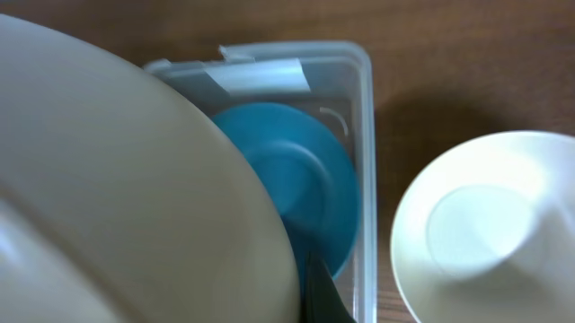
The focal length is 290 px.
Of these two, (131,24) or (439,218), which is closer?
(439,218)

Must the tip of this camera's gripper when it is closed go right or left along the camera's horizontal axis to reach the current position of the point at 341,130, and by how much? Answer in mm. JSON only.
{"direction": "right", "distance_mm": 58}

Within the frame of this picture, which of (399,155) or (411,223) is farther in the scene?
(399,155)

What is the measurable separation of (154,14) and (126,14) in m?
0.046

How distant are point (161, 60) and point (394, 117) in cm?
28.5

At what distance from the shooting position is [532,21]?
0.260m

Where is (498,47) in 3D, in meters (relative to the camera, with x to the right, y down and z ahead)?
(0.196, -0.104, 0.266)

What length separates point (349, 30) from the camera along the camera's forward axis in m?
0.302

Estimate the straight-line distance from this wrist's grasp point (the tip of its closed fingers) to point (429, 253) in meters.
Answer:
0.225

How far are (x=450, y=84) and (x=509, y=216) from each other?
0.425 ft

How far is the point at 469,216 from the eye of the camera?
26.2cm

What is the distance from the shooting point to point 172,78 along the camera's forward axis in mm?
247

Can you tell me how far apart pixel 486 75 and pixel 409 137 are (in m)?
0.088

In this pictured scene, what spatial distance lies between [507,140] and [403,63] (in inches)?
4.68

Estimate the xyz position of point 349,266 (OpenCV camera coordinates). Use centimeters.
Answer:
(6.4, 10.3, 28.4)

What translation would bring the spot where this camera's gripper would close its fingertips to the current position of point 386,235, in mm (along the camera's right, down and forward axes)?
(98, 37, 185)

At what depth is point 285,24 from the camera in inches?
12.64

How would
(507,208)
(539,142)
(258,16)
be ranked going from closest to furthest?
(539,142) < (507,208) < (258,16)

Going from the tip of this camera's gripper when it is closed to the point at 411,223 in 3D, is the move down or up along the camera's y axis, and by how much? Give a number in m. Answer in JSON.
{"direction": "down", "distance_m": 0.022}

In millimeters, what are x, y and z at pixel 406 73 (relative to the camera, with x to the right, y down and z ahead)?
(119, -86, 285)

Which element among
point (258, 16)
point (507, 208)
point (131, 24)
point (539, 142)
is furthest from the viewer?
point (131, 24)

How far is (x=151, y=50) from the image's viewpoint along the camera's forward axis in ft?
1.201

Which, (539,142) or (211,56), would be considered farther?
(211,56)

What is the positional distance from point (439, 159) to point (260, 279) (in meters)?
0.195

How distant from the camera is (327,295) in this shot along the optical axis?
0.065 metres

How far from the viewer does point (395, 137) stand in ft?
0.930

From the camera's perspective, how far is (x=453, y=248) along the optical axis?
26.4cm
